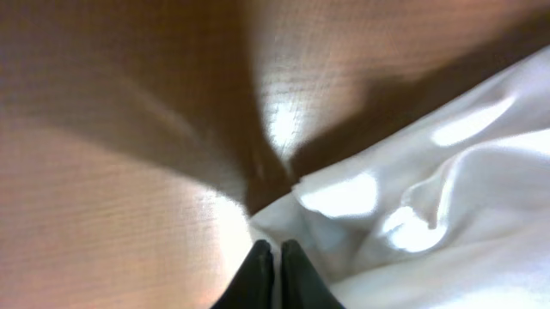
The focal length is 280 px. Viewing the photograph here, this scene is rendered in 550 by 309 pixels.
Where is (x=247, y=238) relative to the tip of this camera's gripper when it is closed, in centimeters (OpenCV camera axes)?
(-1.1, 0.0, 1.9)

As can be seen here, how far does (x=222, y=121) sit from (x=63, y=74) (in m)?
0.037

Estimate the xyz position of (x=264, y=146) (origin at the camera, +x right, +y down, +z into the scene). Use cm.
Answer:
(-0.4, -0.3, 8.6)

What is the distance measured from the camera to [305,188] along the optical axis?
10.3 centimetres

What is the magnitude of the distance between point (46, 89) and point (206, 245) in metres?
0.075

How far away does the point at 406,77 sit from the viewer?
81 mm

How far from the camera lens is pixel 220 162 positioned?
8.6 cm

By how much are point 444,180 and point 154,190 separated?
0.112m

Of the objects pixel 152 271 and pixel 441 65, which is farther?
pixel 152 271

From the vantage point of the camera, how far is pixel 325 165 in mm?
97

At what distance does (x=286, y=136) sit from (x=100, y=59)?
51 millimetres

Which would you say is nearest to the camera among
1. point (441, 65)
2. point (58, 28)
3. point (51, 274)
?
point (58, 28)

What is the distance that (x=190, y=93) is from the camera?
0.231 feet

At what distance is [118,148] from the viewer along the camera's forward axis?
76 mm

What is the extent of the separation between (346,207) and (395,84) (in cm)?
5.2

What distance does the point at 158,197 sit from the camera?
0.296 ft

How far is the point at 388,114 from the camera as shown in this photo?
89 mm

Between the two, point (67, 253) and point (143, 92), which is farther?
point (67, 253)

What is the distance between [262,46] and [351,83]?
0.028 meters

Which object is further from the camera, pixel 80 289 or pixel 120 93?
pixel 80 289

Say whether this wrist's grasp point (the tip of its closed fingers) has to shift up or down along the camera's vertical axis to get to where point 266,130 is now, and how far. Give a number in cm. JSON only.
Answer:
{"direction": "up", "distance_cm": 4.1}

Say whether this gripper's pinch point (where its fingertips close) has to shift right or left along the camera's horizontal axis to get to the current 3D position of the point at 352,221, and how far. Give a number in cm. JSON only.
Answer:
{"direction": "right", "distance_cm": 3.3}

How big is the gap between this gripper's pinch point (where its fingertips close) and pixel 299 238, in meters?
0.024

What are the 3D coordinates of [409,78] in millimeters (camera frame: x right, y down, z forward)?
(39, -23, 82)

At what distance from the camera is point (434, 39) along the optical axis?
7.5 centimetres

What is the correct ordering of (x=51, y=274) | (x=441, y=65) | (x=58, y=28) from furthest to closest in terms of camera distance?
(x=51, y=274) > (x=441, y=65) > (x=58, y=28)

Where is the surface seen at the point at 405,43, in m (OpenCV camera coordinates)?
(0.034, -0.030, 0.074)
